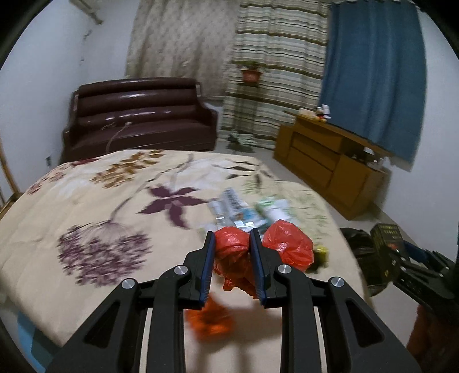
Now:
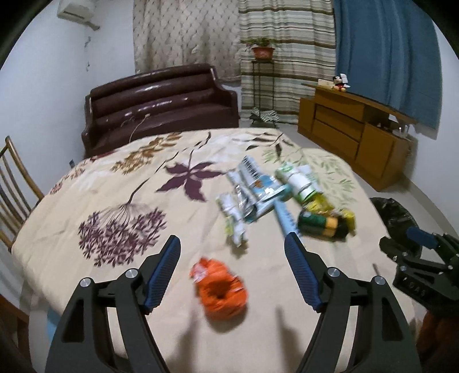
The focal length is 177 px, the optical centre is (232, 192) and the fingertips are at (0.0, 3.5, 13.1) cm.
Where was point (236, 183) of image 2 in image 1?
[218, 214]
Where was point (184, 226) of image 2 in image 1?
[169, 253]
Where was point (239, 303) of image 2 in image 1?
[228, 328]
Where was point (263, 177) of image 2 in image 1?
[245, 210]
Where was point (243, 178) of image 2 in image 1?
[225, 209]
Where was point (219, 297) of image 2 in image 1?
[209, 323]
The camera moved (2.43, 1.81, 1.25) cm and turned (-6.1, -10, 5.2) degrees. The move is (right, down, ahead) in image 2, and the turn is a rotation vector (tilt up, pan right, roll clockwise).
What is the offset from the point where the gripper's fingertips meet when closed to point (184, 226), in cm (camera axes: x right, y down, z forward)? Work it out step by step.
Same point in image 1: (169, 253)
Lens distortion: too large to triangulate
Estimated depth: about 22.6 cm
Right of the camera: about -6.4 cm
Down from the camera: about 4.5 cm
Offset = (right, down, depth) - fingertips = (-6.4, 4.5, 22.6) - (0.0, 3.5, 13.1) = (-6.4, 1.0, 9.5) cm
Between the fingers? no
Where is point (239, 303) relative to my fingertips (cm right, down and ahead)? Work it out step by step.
Same point in image 1: (228, 328)
Lens distortion: noticeable, but triangulation still works here
With the camera's turn undone = (228, 328) rotated by (6.1, 10, -5.2) degrees = (269, 301)
Shift in x = 269 - 239 = 30 px
Pixels from centre = 269 - 232 = 37 px
Depth = (focal length * move right - pixels from centre * move ahead) / shift = (177 * 2.43 - 37 * 1.25) / 30 = (430.11 - 46.25) / 30 = 383.86 / 30 = 12.8 cm
Right of the camera: about 0.7 cm
Down from the camera: about 9.4 cm
Offset = (right, down, depth) - fingertips = (0.7, 9.4, 12.8) - (0.0, 3.5, 13.1) = (0.7, 5.9, -0.3) cm
Between the fingers? no
